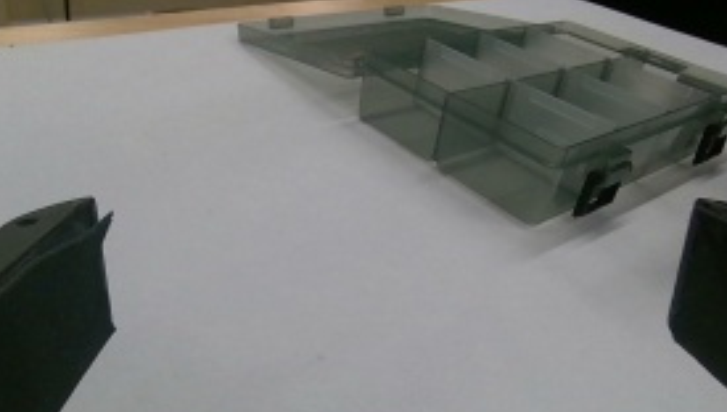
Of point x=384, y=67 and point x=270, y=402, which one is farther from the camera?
Point x=384, y=67
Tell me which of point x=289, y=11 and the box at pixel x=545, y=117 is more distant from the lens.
Point x=289, y=11
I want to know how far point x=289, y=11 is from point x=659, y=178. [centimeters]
Around 38.7 cm
